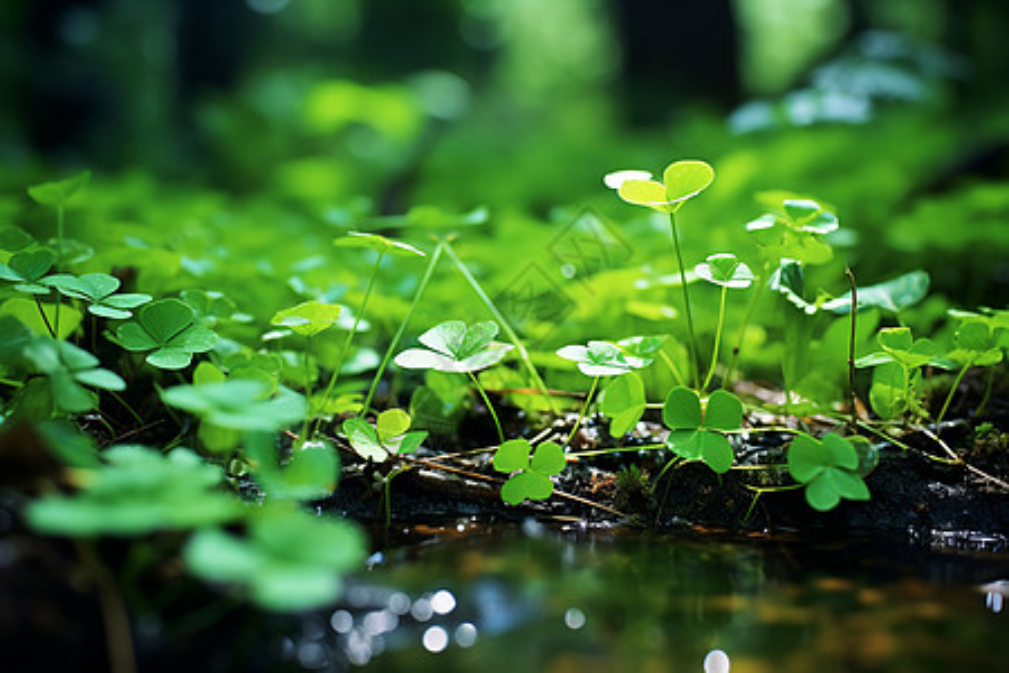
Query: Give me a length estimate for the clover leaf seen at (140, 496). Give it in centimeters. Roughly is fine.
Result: Around 3 cm long.
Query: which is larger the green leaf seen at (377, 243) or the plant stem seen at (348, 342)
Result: I'd go with the plant stem.
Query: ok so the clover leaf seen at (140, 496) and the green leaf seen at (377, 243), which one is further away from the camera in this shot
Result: The green leaf is further.
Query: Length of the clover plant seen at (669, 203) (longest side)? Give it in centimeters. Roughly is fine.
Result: It's 5 cm long.
